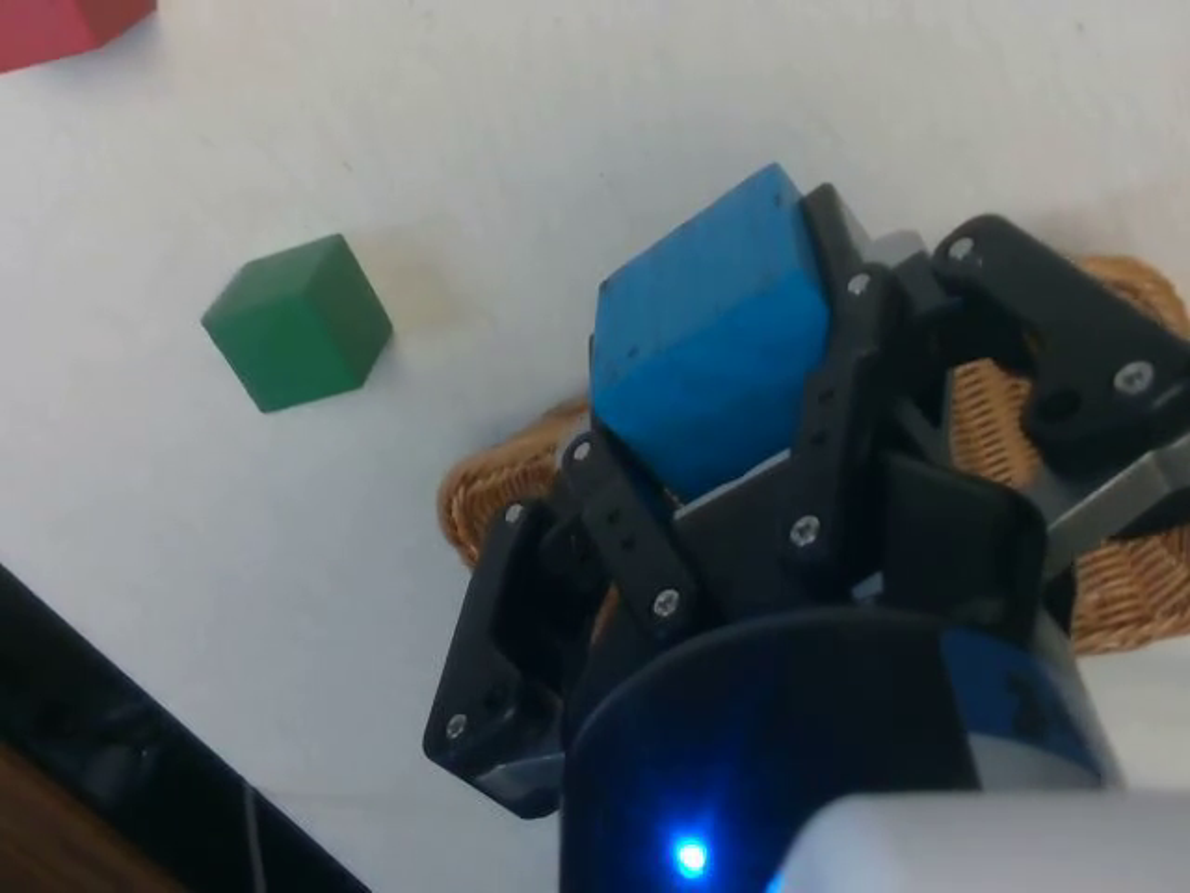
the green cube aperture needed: 69mm
